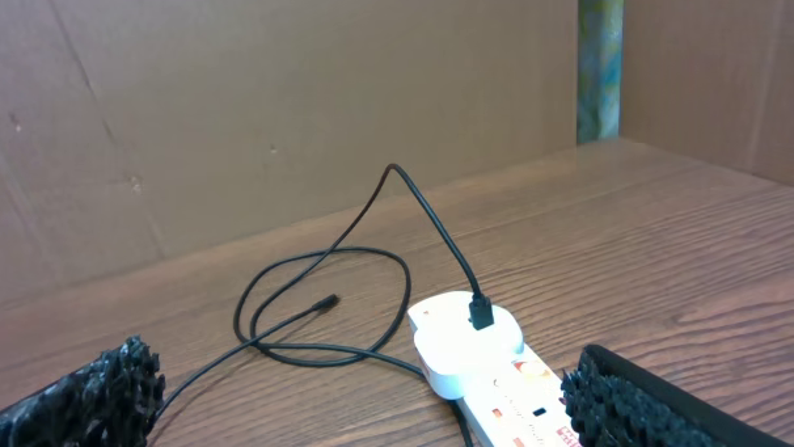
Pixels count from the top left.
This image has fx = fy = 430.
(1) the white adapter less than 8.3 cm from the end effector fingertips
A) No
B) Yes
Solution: A) No
